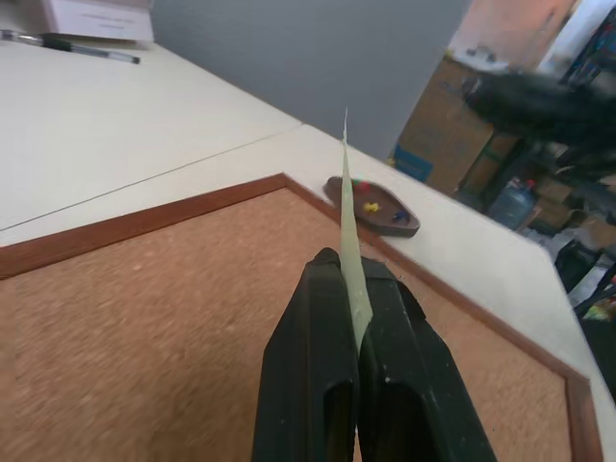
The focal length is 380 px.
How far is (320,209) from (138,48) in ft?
1.460

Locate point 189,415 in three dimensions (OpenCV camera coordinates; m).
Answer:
(-0.047, 0.072, 0.149)

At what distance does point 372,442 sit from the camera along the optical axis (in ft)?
0.198

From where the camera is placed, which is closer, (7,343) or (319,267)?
(319,267)

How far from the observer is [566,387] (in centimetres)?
26.3

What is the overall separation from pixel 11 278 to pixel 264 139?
333mm

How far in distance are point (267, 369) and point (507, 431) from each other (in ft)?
0.677

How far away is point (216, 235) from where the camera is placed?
25.2cm

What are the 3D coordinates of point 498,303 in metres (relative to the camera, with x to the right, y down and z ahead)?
(0.168, 0.063, 0.335)

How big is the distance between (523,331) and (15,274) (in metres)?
0.343

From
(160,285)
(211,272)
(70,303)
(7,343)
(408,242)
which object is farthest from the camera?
(408,242)

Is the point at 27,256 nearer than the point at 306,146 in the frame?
Yes

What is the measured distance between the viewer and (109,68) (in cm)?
46.2

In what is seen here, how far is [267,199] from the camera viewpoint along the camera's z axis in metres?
0.320

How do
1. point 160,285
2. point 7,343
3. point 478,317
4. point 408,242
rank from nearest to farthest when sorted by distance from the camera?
point 7,343 → point 160,285 → point 478,317 → point 408,242

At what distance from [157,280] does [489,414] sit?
7.84 inches

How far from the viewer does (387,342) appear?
0.202ft

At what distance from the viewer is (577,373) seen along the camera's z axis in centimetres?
27.8

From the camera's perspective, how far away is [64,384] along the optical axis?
14.1 centimetres

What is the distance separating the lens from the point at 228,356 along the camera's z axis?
0.587ft

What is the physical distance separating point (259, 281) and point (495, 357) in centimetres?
17.2

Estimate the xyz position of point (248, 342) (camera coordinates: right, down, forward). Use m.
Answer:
(-0.030, 0.055, 0.190)

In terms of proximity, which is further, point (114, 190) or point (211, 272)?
point (114, 190)
